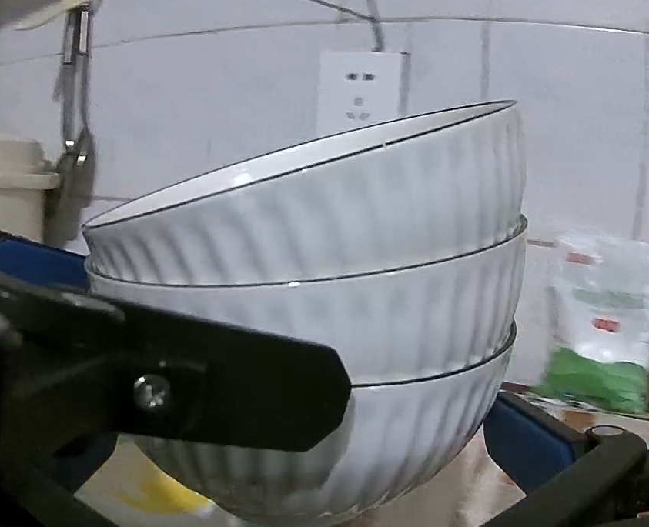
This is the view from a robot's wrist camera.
Is it pixel (x=605, y=511) or pixel (x=150, y=93) that's farther from the camera?
Answer: pixel (x=150, y=93)
Determine whether pixel (x=543, y=322) or pixel (x=394, y=474) is closer to the camera.
Answer: pixel (x=394, y=474)
I want to know how far pixel (x=607, y=313) is from the camera. Answer in centimeters.
Answer: 45.0
Measure how far pixel (x=150, y=93) and pixel (x=394, y=474) are from each other. Answer in centimeters.
Answer: 64.5
How much further away from here is pixel (x=186, y=63) than pixel (x=252, y=485), in centimeters?
Answer: 52.5
need distance pixel (x=252, y=485) to pixel (x=543, y=322)
Answer in centimeters.
Answer: 45.5
Judging from the image, how far is pixel (x=607, y=313) from pixel (x=605, y=511), in centimeters?
Answer: 42.7
